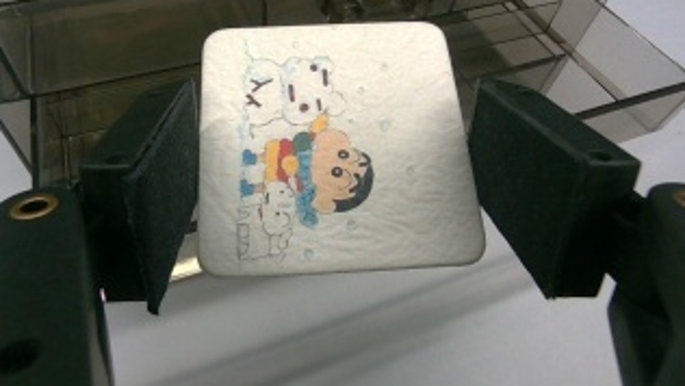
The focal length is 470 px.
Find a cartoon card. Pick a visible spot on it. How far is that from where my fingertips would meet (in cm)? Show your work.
Where the fingertips would meet: pixel (343, 143), depth: about 11.2 cm
Cartoon card: pixel (337, 194), depth: about 9.5 cm
Ahead = object depth - fingertip depth = 9.5 - 11.2 = -1.7 cm
Right of the fingertips: about -0.3 cm
Down from the fingertips: about 1.0 cm
Straight-line distance = sqrt(ahead^2 + right^2 + down^2) = sqrt((-1.7)^2 + (-0.3)^2 + 1.0^2) = 2.0 cm
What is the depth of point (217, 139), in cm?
9.9
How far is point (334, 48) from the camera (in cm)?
10.7
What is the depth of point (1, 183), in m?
0.197
